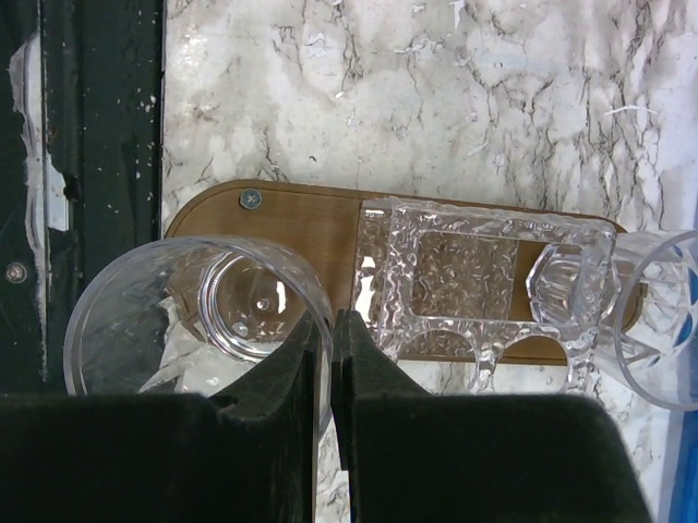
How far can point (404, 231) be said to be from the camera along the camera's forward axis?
0.175 meters

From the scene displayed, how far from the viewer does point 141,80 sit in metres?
0.250

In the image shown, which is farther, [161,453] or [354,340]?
[354,340]

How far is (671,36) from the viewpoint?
292mm

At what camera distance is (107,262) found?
26.0 centimetres

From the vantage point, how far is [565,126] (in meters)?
0.289

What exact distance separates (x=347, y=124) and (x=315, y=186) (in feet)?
0.171

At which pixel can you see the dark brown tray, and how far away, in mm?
[295, 223], 246 mm

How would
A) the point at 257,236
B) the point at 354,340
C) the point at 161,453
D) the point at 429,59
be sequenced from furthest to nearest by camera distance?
the point at 429,59
the point at 257,236
the point at 354,340
the point at 161,453

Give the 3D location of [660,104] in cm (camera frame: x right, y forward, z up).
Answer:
(21.7, 29.7, 11.2)

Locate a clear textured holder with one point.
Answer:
(469, 274)

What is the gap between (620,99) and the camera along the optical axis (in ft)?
0.959

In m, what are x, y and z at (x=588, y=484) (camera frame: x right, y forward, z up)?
(0.017, 0.030, -0.016)

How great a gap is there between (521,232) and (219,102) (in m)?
0.189

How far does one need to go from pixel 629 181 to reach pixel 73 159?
36.5 cm

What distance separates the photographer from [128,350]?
0.153 meters

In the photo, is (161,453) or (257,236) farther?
(257,236)

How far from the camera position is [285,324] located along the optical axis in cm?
20.2
